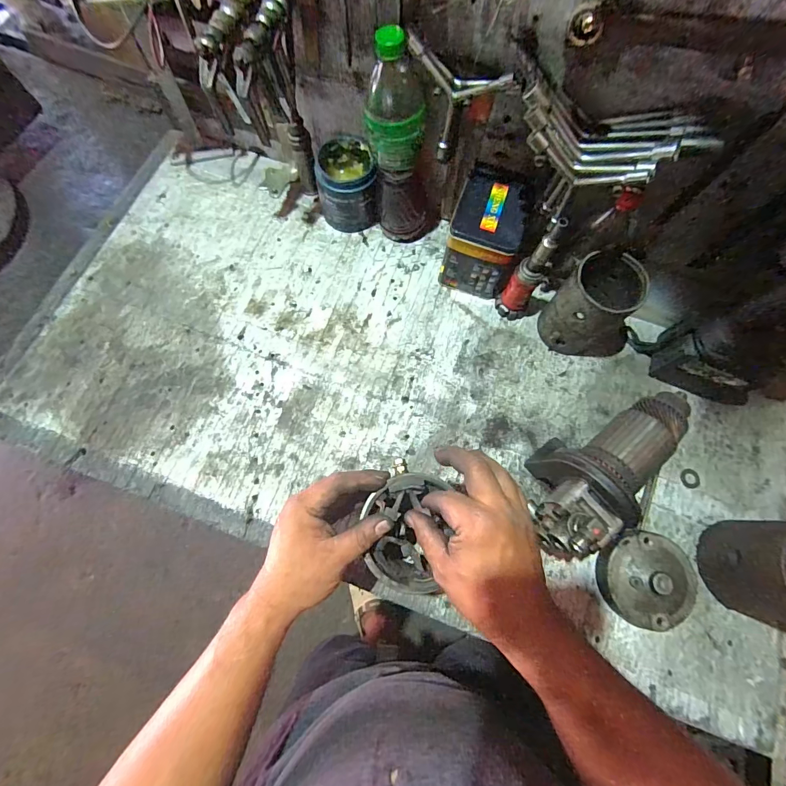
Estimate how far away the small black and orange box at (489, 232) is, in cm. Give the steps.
Endpoints: (505, 172), (464, 293)
Physical span ≈ 18.8 cm
Span in the image = √((505 - 464)² + (293 - 172)²) = 128 px
Focal length ≈ 400 px
Distance from the camera = focal length × physical span / span in the image = 400 × 18.8 / 128 = 58.8 cm
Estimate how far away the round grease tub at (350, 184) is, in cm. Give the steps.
Endpoints: (345, 135), (348, 233)
Physical span ≈ 15.5 cm
Span in the image = √((348 - 345)² + (233 - 135)²) = 98 px
Distance from the camera = focal length × physical span / span in the image = 400 × 15.5 / 98 = 63.3 cm
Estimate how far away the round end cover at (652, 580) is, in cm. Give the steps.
Endpoints: (595, 580), (697, 580)
Physical span ≈ 12.6 cm
Span in the image = 697 - 595 = 102 px
Distance from the camera = focal length × physical span / span in the image = 400 × 12.6 / 102 = 49.4 cm
